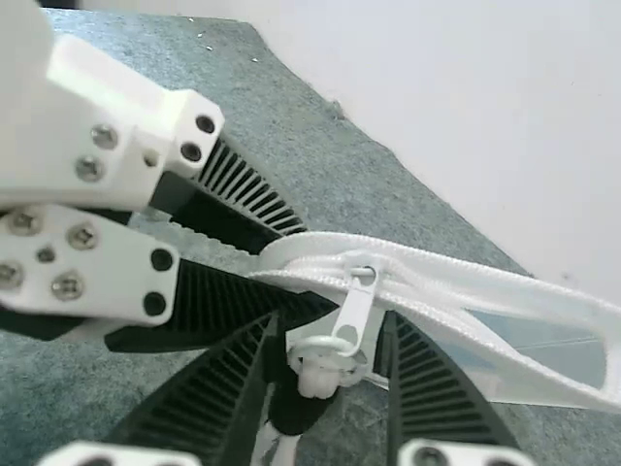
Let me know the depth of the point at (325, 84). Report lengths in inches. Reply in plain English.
Along the camera's viewing axis, the point at (325, 84) is 24.5 inches out.
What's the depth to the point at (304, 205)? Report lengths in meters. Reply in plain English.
In camera coordinates, the point at (304, 205) has a depth of 0.426 meters.
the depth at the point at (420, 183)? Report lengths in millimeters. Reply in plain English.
Along the camera's viewing axis, the point at (420, 183) is 542 millimeters out.
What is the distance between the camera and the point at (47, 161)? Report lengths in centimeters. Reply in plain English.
Along the camera's viewing axis, the point at (47, 161) is 9.3 centimeters out.
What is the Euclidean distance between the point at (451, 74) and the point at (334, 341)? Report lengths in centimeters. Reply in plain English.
The point at (334, 341) lies at a distance from the point at (451, 74) of about 45.1 centimeters.
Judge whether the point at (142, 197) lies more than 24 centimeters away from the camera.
No.
